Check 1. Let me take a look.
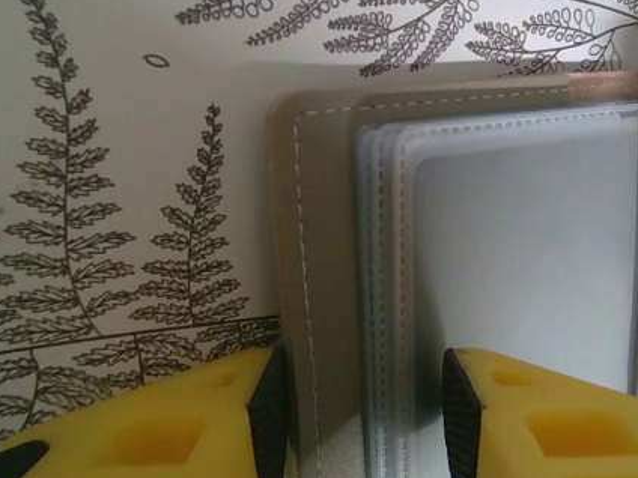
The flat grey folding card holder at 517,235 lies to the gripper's right.
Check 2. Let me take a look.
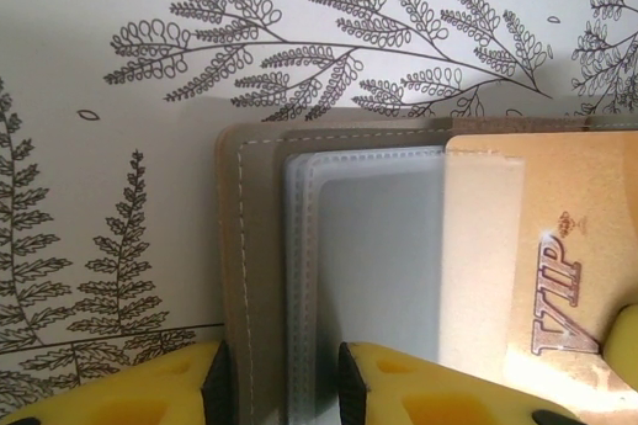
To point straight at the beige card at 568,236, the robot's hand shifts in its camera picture up.
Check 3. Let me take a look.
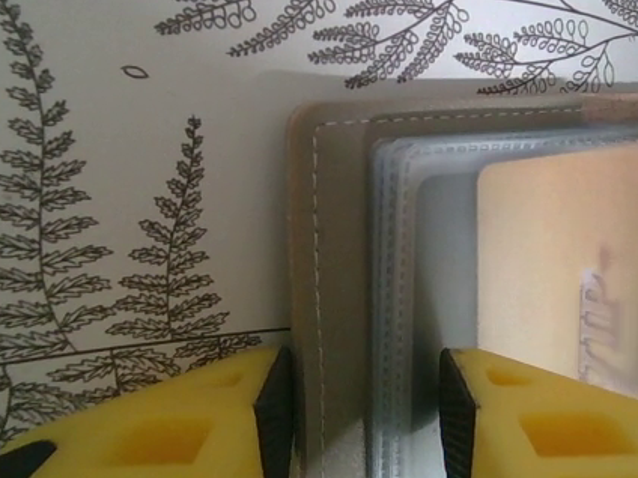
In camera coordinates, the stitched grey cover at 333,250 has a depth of 86 mm.
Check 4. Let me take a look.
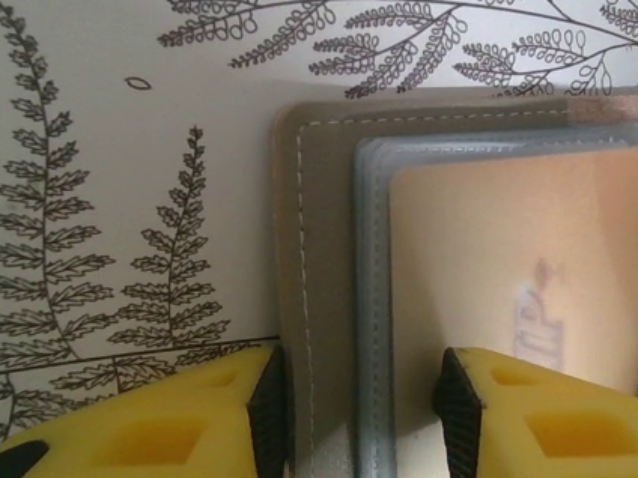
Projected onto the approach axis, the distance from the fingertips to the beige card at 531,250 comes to 14 mm.
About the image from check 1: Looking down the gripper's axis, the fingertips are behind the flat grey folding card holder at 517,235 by 14 mm.
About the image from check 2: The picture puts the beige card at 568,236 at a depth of 106 mm.
